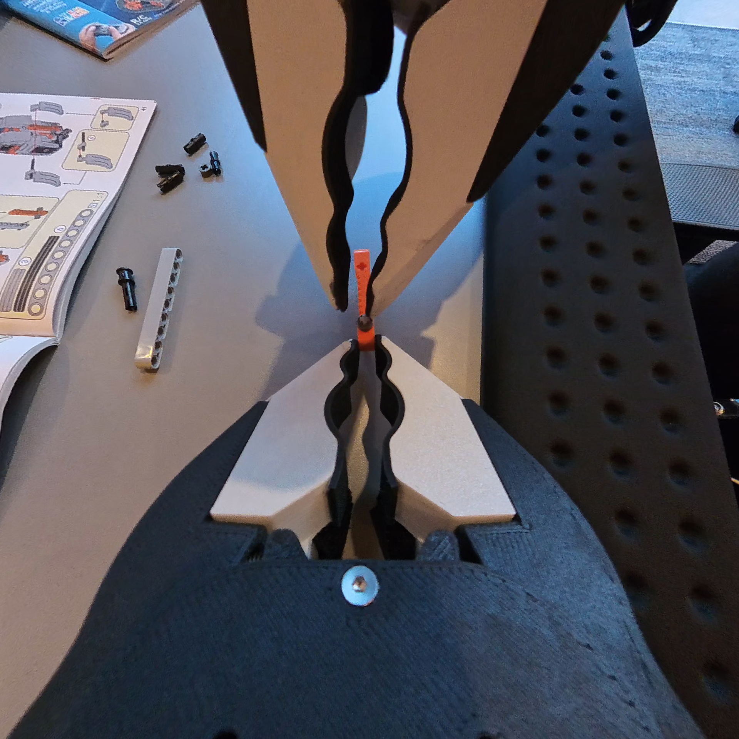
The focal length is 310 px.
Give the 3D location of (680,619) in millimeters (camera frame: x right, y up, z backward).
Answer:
(110, -88, -109)

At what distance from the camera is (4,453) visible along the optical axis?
0.464ft

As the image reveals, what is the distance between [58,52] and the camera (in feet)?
0.774

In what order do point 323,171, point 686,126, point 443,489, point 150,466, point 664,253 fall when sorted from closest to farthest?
1. point 443,489
2. point 323,171
3. point 150,466
4. point 664,253
5. point 686,126

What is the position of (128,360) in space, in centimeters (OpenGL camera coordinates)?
(-12.2, 0.4, -15.7)

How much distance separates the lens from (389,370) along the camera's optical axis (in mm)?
109

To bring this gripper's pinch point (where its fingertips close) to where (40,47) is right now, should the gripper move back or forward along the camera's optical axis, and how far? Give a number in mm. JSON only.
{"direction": "forward", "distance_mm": 84}

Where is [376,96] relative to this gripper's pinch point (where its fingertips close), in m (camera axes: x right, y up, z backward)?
(0.006, 0.187, -0.076)

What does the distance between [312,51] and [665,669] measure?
0.213 meters

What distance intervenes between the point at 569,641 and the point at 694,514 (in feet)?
0.411

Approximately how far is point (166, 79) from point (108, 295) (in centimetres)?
18.4

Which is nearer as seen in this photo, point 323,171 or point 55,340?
point 323,171

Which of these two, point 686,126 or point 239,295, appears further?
point 686,126

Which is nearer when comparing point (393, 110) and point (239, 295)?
point (239, 295)

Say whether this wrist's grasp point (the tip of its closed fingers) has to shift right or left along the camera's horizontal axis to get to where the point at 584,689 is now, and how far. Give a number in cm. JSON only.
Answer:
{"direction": "right", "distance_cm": 2.8}

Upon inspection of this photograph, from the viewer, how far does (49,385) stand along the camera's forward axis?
0.152 meters

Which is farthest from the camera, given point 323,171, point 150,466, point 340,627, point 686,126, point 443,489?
point 686,126

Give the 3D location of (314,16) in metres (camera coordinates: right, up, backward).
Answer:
(-0.012, 0.080, -0.071)

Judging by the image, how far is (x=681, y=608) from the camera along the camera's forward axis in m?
0.110

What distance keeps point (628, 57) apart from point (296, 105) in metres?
0.280

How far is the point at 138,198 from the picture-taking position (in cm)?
19.2

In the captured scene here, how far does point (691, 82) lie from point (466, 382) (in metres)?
2.221

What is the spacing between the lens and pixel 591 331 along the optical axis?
0.478 feet

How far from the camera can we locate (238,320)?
16.7 cm

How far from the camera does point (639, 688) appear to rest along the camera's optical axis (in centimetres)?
4.3

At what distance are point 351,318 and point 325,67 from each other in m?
0.104

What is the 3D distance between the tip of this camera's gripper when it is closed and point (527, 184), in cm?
12.9
